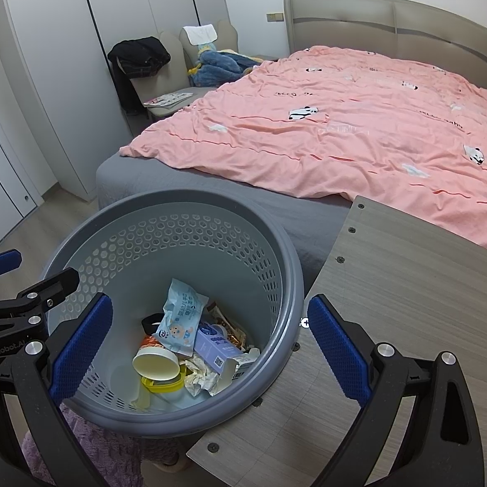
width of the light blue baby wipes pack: 55 mm
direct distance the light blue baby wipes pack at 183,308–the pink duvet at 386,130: 667 mm
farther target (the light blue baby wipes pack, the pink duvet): The pink duvet
